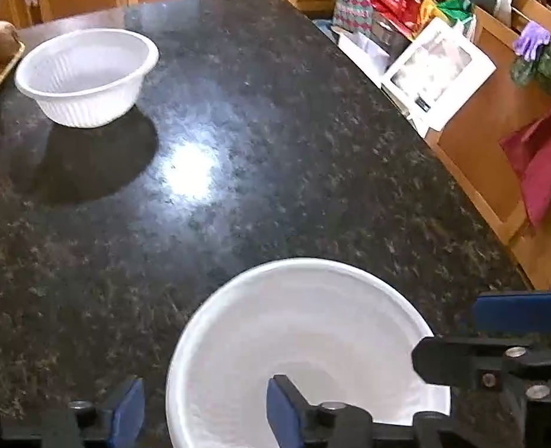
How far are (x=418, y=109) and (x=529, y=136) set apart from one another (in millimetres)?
415

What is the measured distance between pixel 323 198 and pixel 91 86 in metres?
0.26

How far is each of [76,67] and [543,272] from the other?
159.3cm

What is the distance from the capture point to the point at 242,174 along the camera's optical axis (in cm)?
35.4

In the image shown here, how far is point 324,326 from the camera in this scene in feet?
0.60

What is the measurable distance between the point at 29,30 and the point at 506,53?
4.647ft

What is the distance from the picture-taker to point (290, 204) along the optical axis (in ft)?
1.12

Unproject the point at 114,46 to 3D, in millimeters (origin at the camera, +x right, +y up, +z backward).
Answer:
(-149, 179, -389)

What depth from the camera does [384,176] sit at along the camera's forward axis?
378 mm

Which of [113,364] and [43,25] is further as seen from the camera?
[43,25]

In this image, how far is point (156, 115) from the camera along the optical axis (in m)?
0.39

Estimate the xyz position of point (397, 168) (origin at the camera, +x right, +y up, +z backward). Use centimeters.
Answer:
(11.0, 5.2, -38.7)

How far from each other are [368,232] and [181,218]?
0.460ft

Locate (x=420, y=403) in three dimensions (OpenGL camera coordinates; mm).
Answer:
(66, -75, -175)

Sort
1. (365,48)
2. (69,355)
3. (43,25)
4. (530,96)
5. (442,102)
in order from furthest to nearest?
(365,48) → (442,102) → (530,96) → (43,25) → (69,355)

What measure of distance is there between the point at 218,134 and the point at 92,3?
2321 millimetres

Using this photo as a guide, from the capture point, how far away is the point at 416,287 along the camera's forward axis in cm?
30.8

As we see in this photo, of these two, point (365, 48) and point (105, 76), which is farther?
point (365, 48)

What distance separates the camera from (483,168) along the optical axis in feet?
5.19

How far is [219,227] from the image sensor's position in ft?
1.04

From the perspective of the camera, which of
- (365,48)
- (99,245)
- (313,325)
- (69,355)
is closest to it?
(313,325)

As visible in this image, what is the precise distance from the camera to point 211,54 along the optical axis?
47.2 centimetres

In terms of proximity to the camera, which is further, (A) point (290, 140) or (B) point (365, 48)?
(B) point (365, 48)
